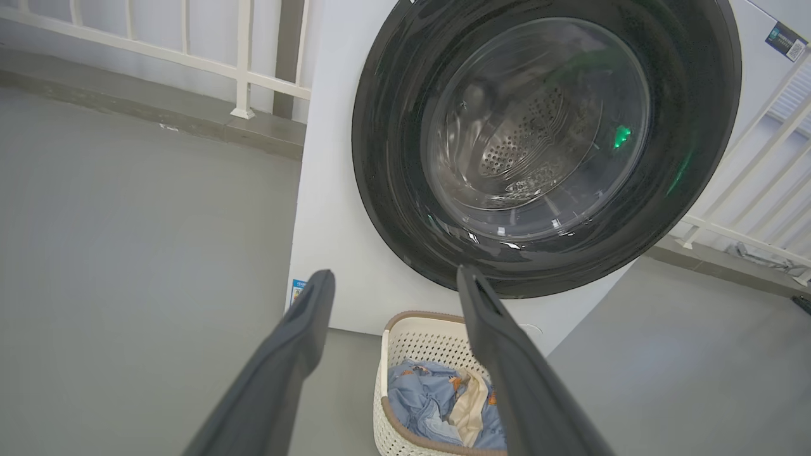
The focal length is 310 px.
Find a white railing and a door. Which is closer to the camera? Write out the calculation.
White railing: pixel (241, 69), depth ≈ 105.8 cm
Door: pixel (545, 146), depth ≈ 45.8 cm
Comparison: 45.8 < 105.8
Answer: door
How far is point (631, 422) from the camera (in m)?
0.653
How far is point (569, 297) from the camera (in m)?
0.585
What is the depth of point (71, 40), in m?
1.047
